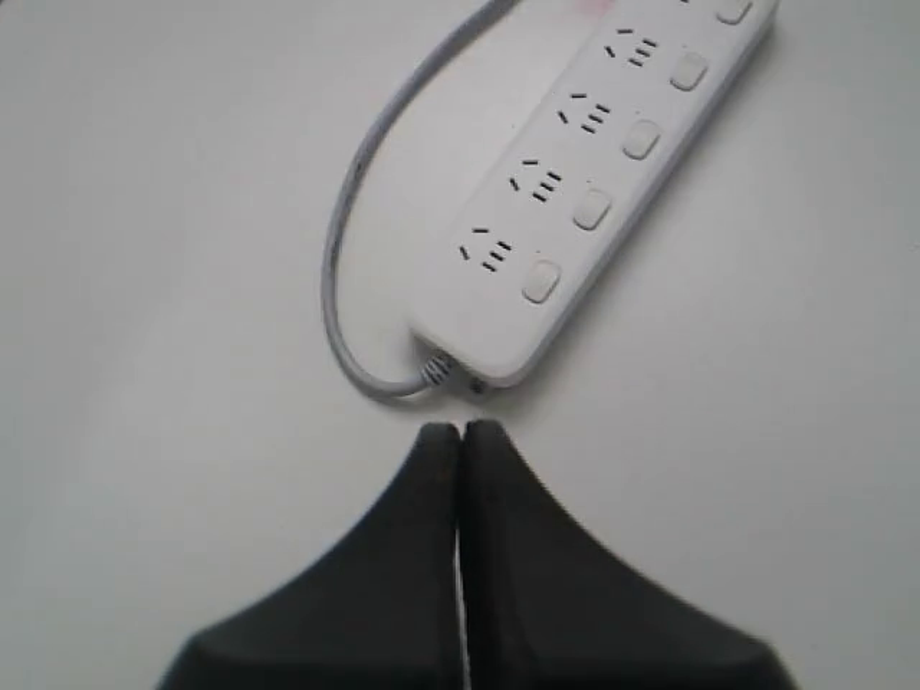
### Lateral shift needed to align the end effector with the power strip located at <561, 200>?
1.9 in right.

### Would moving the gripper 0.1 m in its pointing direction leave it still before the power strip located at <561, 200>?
Yes.

